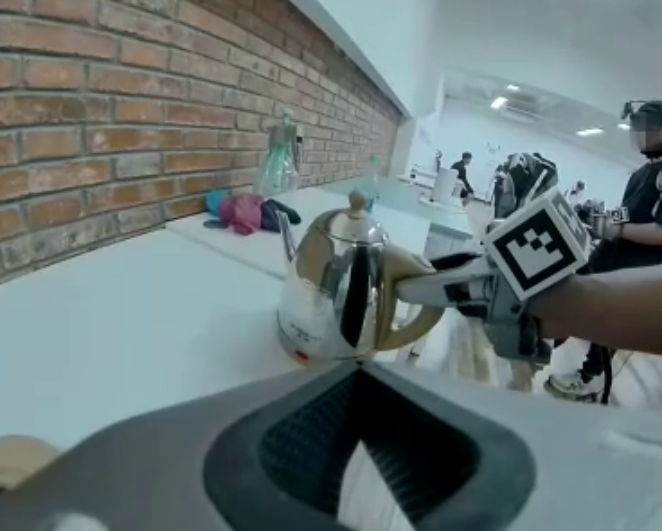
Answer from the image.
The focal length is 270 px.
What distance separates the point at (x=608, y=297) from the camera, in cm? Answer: The point at (x=608, y=297) sits about 17.2 cm away.
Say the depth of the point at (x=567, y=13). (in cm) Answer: Approximately 152.1 cm.
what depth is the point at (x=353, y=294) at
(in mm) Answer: Looks like 321 mm.
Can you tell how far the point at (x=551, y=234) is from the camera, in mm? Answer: I'd estimate 175 mm.
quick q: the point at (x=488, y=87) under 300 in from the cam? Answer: yes
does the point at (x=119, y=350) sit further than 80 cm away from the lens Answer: no
